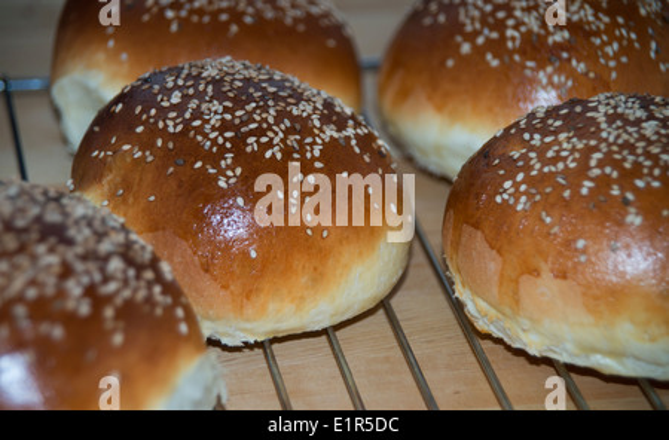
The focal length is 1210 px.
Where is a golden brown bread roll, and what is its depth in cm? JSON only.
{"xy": [217, 195], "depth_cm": 33.2}
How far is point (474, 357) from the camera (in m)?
0.35
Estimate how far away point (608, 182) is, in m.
0.33
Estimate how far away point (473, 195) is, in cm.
34.7
